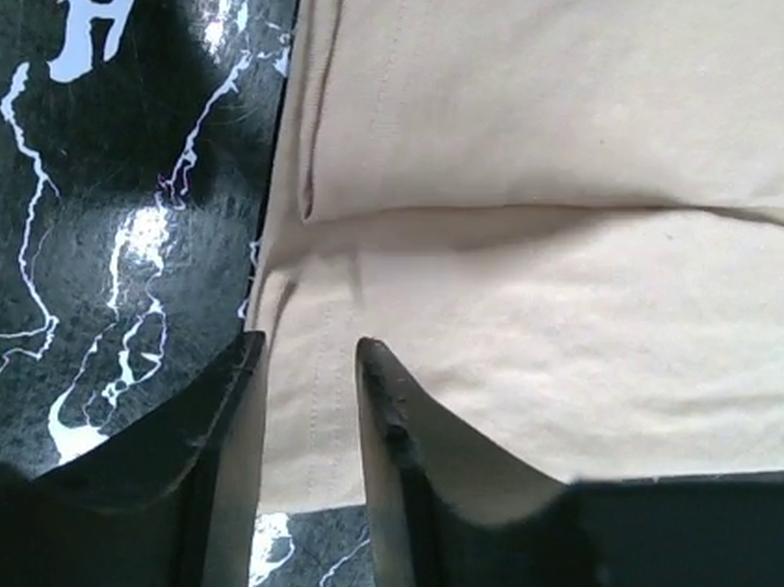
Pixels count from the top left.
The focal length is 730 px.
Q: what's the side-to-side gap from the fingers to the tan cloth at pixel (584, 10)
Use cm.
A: right: 6.8
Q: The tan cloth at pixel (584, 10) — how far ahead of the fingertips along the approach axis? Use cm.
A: 8.5
